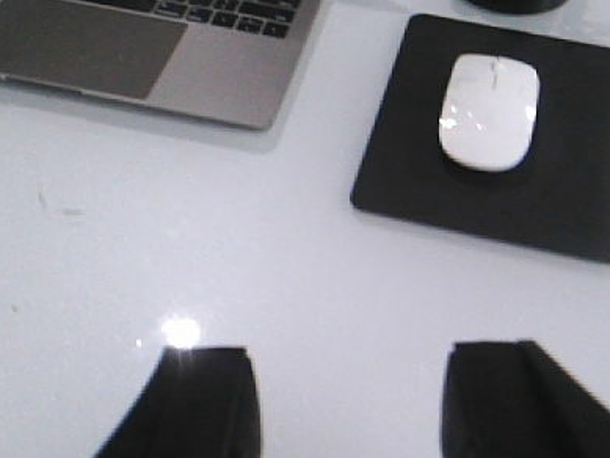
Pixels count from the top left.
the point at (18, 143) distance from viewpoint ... 0.49 metres
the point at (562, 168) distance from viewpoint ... 0.49 metres
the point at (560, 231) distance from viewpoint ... 0.46 metres
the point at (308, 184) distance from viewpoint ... 0.48 metres
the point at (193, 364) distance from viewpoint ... 0.11 metres
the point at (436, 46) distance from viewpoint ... 0.56 metres
